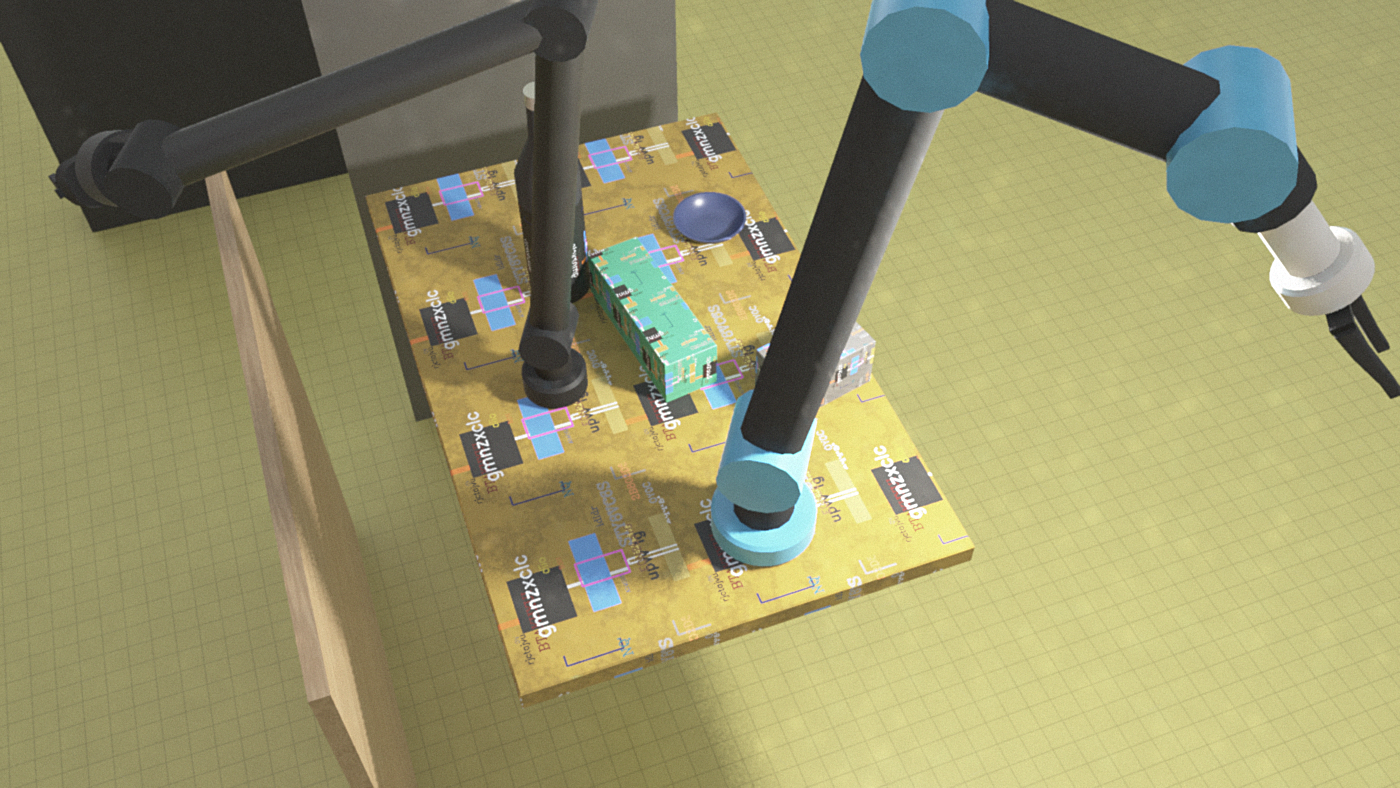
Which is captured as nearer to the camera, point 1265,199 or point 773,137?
point 1265,199

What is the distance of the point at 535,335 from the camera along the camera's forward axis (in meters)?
1.470

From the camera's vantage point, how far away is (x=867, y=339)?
1.531 meters

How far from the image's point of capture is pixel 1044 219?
9.228ft

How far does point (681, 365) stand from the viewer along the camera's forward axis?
1.529m

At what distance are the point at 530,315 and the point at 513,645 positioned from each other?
1.185 feet

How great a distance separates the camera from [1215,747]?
2.055 meters

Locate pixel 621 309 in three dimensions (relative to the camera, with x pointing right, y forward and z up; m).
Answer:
(-0.093, 1.588, 0.100)

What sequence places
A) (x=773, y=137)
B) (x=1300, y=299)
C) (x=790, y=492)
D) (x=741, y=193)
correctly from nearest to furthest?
1. (x=1300, y=299)
2. (x=790, y=492)
3. (x=741, y=193)
4. (x=773, y=137)

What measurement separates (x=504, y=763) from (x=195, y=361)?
105.9cm

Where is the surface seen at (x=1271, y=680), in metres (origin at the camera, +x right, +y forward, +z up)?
(0.908, 2.127, -0.455)

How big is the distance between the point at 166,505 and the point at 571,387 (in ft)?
3.793

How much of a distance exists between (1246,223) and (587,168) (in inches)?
40.73

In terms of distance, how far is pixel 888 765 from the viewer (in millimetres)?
2040

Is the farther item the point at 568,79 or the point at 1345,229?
the point at 568,79

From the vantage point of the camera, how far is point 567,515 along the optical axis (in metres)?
1.465

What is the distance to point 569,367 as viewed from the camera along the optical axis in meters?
1.543

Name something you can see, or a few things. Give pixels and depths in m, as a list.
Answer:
- box [653, 319]: 1.562 m
